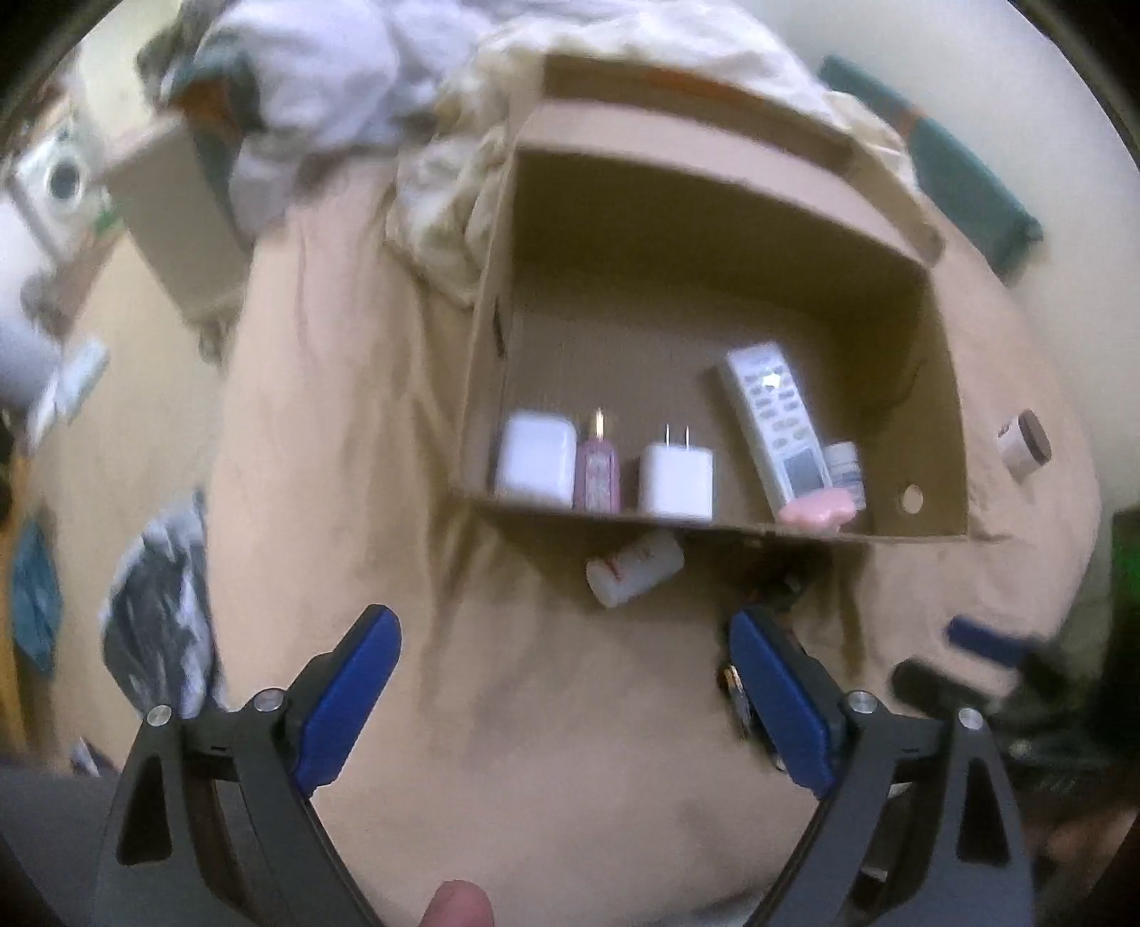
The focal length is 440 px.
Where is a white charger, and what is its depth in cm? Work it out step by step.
Position in the image: (675, 471)
Edge pixels: (639, 471), (713, 474)
Apparent size = sqrt((713 - 639)^2 + (474 - 471)^2) = 74 px
Real size: about 4.3 cm
Depth = focal length * real size / apparent size = 440 * 4.3 / 74 = 25.6 cm
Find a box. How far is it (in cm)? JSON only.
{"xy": [678, 220], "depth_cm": 22.4}
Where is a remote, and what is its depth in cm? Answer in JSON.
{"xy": [785, 448], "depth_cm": 25.6}
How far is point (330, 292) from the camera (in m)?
0.288
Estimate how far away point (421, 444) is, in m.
0.251
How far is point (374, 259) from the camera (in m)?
0.304
